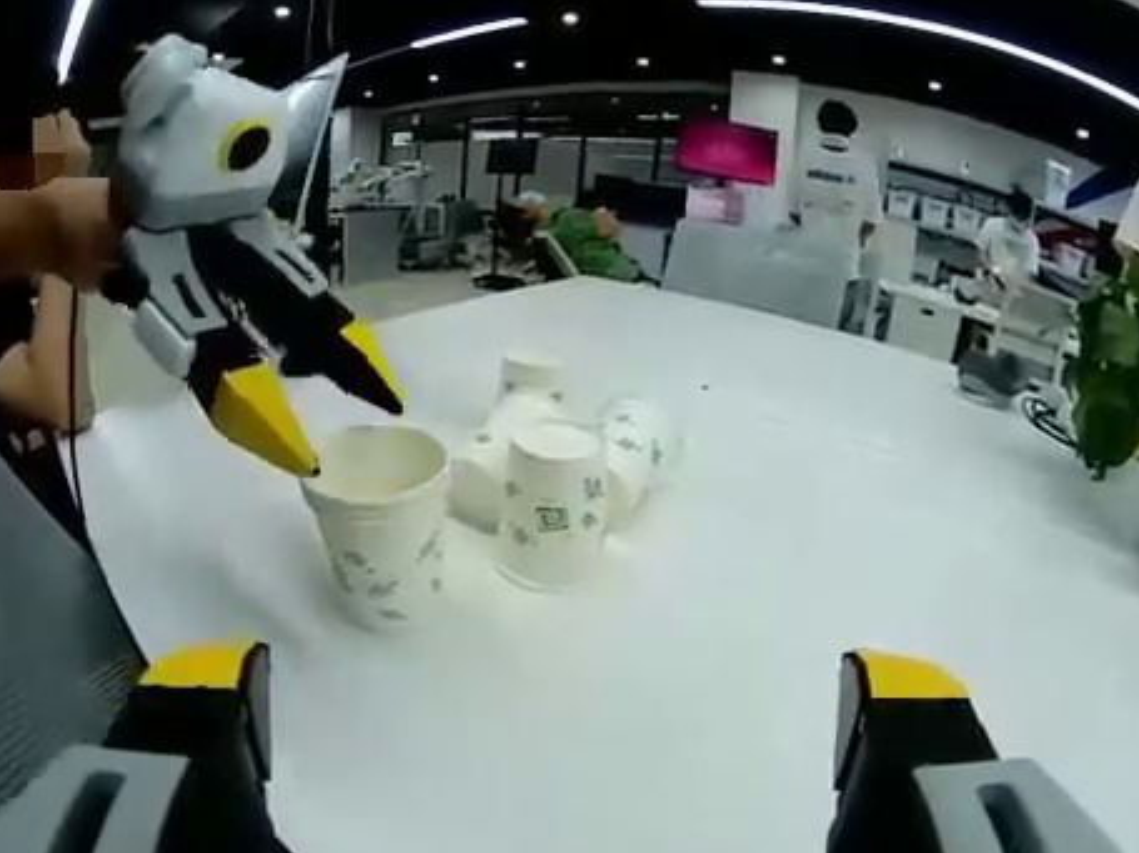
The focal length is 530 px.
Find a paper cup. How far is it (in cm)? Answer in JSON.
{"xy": [479, 464], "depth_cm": 33.1}
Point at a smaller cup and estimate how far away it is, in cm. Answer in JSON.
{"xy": [529, 368], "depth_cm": 41.1}
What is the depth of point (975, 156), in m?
3.215
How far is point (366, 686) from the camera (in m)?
0.219
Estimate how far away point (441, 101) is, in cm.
486.6
